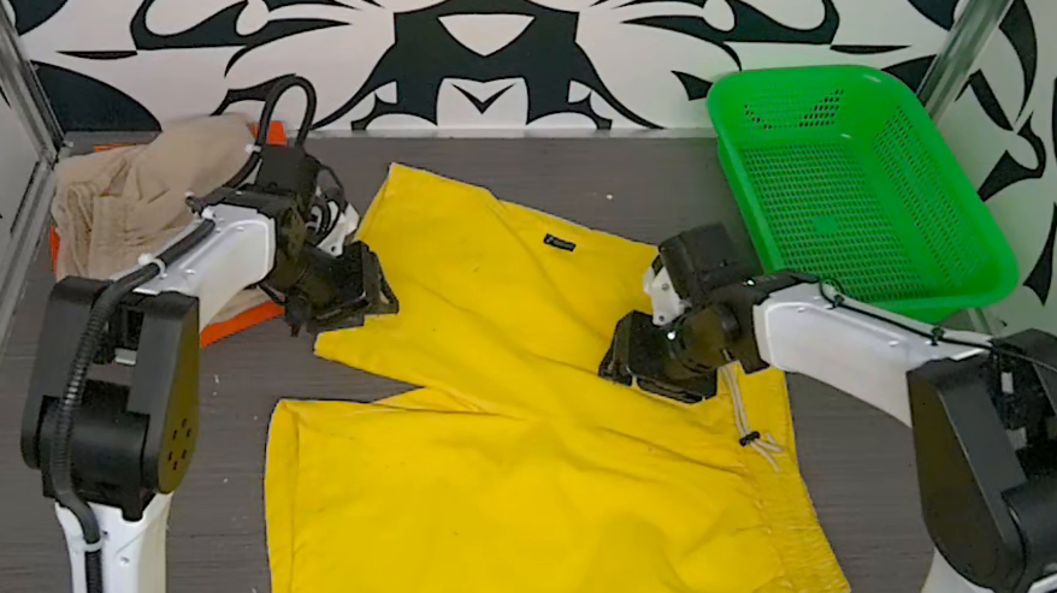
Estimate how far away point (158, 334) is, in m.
0.563
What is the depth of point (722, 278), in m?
0.793
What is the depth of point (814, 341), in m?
0.654
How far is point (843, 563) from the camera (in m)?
0.843
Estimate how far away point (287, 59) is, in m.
1.187
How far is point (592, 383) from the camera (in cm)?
98.9
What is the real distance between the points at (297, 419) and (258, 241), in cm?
27.7
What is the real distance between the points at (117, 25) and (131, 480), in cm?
75.2
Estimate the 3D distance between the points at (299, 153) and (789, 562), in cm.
60.1
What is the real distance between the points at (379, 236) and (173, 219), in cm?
24.7
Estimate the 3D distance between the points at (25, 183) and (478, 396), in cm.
71.9
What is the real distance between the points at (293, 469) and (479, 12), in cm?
59.3
